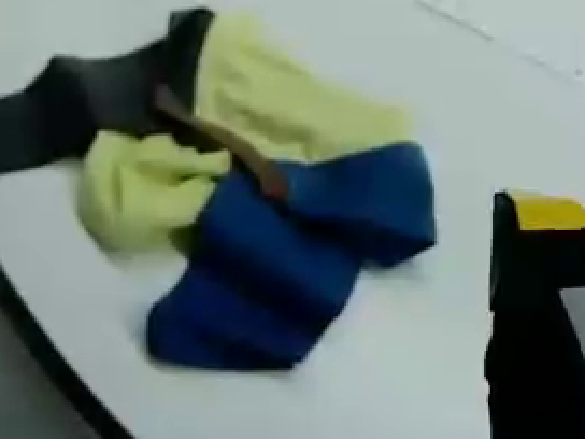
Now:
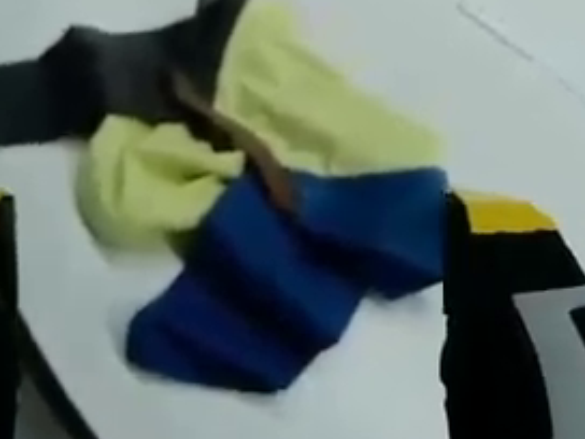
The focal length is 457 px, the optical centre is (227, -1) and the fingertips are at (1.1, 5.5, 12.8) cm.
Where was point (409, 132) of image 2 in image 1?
[381, 114]
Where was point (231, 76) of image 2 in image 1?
[207, 85]
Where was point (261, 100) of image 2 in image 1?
[238, 102]
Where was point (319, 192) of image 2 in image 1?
[305, 178]
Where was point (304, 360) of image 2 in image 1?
[314, 334]
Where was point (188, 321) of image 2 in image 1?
[200, 312]
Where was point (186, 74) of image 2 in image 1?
[168, 88]
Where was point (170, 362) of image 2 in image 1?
[190, 352]
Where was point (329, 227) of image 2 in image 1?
[319, 208]
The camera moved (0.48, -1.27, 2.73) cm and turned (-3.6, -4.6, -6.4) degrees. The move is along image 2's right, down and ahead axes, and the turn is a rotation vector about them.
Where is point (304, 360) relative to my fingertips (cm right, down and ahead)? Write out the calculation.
Match in image 1: (314, 334)
Lens distortion: too large to triangulate
Depth ~ 19.7 cm
Right of the camera ~ 4.3 cm
Down from the camera ~ 20.5 cm
Offset = (right, down, depth) - fingertips = (4.3, 20.5, 19.7) - (1.1, 5.5, 12.8) = (3.2, 15.0, 6.9) cm
Between the fingers? no
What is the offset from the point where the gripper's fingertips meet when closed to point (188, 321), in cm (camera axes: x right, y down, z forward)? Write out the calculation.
Match in image 1: (200, 312)
Lens distortion: too large to triangulate
Depth ~ 20.7 cm
Right of the camera ~ -2.2 cm
Down from the camera ~ 17.8 cm
Offset = (right, down, depth) - fingertips = (-2.2, 17.8, 20.7) - (1.1, 5.5, 12.8) = (-3.3, 12.3, 7.9) cm
Between the fingers? no
